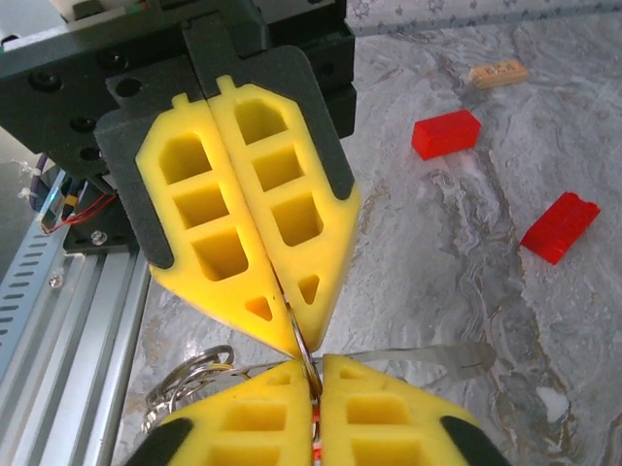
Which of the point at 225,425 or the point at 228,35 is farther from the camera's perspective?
the point at 228,35

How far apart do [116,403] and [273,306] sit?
0.807ft

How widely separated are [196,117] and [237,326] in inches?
1.96

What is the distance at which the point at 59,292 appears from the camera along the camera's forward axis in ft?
1.063

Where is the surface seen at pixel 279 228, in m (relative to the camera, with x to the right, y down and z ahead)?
(-0.008, -0.001, 0.092)

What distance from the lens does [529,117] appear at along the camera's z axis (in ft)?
1.399

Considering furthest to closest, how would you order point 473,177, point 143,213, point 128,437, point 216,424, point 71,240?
point 473,177, point 71,240, point 128,437, point 143,213, point 216,424

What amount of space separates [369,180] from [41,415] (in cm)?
32.9

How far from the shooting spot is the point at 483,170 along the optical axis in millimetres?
381

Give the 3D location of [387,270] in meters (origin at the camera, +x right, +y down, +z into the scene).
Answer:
(0.063, 0.031, 0.318)

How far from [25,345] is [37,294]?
4.6cm

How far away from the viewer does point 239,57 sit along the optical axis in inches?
3.64

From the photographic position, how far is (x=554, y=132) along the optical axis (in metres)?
0.409

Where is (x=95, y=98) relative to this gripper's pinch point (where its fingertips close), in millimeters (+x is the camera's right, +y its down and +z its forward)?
(-58, -71, 6)

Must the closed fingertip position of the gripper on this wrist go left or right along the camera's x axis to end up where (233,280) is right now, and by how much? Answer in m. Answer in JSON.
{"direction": "left", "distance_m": 0.019}

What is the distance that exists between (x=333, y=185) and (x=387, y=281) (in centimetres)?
23.4

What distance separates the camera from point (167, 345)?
28.9 centimetres

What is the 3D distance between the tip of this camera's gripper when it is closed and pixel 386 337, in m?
0.201

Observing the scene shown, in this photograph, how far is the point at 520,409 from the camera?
24.7 cm

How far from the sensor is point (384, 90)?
1.563 feet

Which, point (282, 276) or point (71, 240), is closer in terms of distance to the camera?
point (282, 276)

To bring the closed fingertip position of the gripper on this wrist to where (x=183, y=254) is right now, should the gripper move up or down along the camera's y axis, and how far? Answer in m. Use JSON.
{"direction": "up", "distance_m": 0.031}

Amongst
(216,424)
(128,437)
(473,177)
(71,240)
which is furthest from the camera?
(473,177)

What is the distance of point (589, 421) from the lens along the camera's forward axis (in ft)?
0.787

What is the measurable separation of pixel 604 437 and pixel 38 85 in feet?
1.085

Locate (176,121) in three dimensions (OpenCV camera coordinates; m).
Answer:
(-0.032, -0.026, 0.088)

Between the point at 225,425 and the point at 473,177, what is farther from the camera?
the point at 473,177
